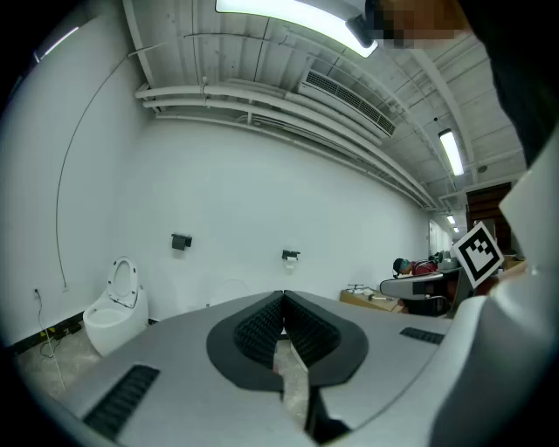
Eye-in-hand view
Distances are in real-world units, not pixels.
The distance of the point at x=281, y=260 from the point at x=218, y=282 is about 0.69 m.
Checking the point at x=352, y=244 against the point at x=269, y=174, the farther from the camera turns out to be the point at x=352, y=244.
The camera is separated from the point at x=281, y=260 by 1.39 m.
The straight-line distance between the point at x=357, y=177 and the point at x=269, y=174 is 1.42 m.
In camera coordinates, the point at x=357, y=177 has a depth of 1.87 m.
